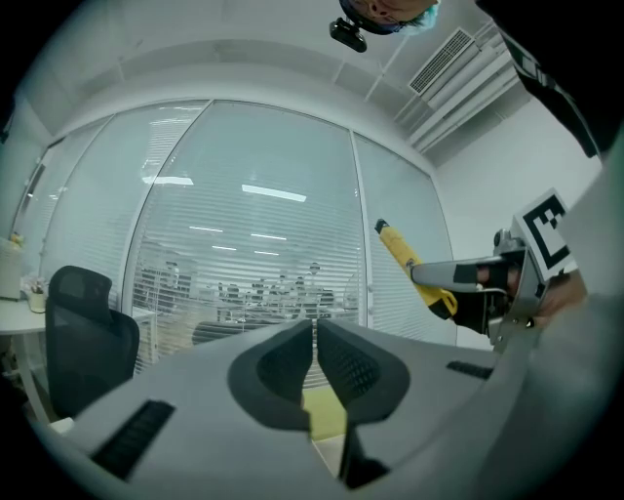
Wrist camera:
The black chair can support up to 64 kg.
Which is nearer to the camera, would you say: the surface at (392, 169) or the surface at (359, 356)?
=> surface at (359, 356)
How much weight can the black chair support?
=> Up to 64 kg
is the camera less than 100 cm away from the surface at (328, 199)
=> yep
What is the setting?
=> It is an office-like room with glass partitions and blinds.
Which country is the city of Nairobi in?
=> Kenya
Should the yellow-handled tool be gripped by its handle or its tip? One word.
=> Handle
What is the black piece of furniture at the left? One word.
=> Chair
Okay, the surface at (338, 365) versus the surface at (395, 190): which one's closer to the camera?
=> surface at (338, 365)
Distance of the knife @ (397, 246) from the lens (centimetres)?
=> 18.7
